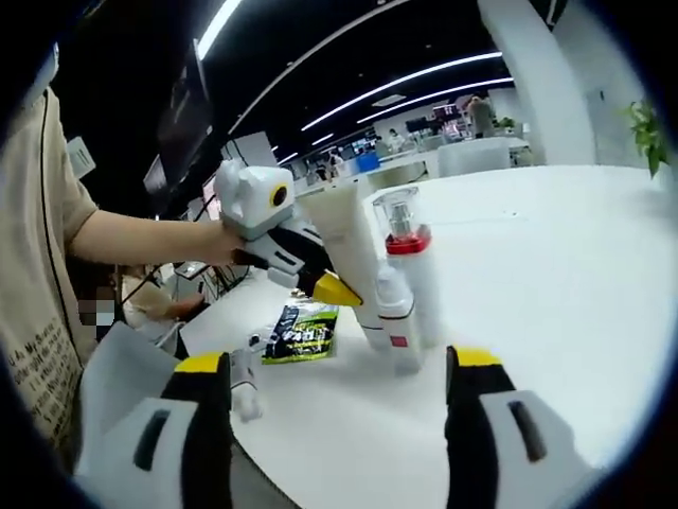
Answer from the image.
| pixel (456, 366) camera range | 80 mm. |
| front-most of pixel (357, 434), pixel (306, 311) | Pixel (357, 434). |
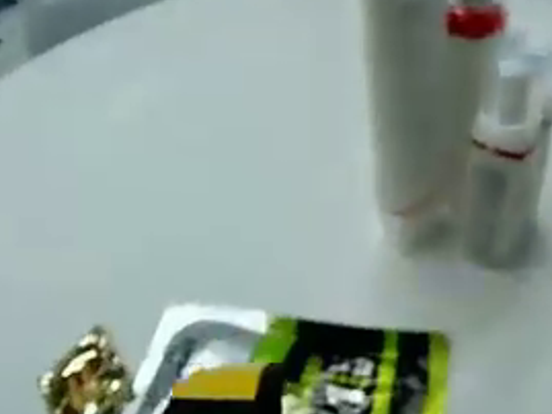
| pixel (257, 310) camera range | 241 mm. |
| front-most of pixel (117, 70), pixel (386, 226) | Pixel (386, 226). |
